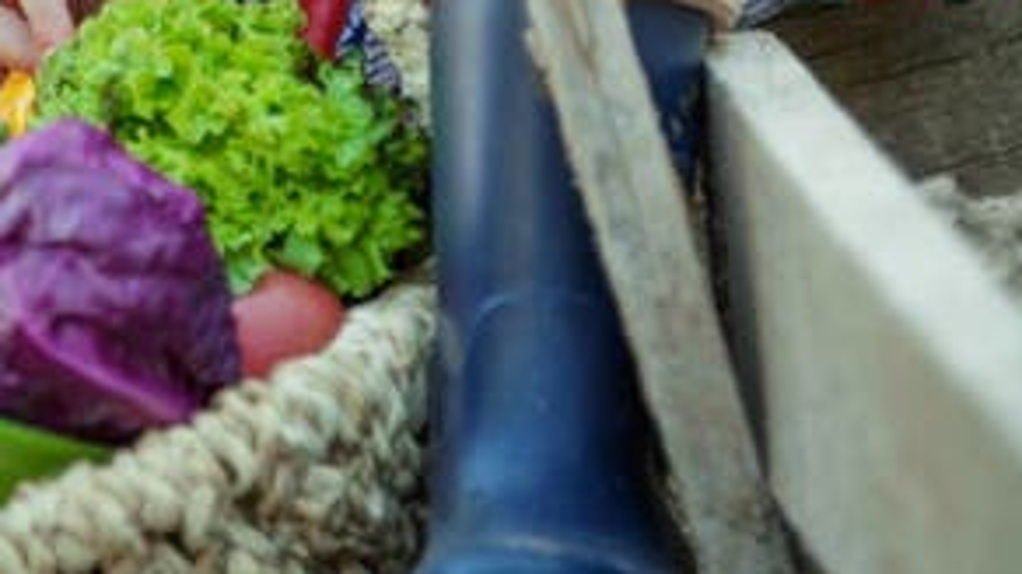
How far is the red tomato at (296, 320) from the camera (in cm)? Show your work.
Edges: (233, 316), (346, 316)
Physical size ≈ 3.0 cm
Size in pixels = 346 - 233 = 113 px
Focal length ≈ 10850 px
Depth = focal length · physical size / size in pixels = 10850 · 3.0 / 113 = 288.1 cm
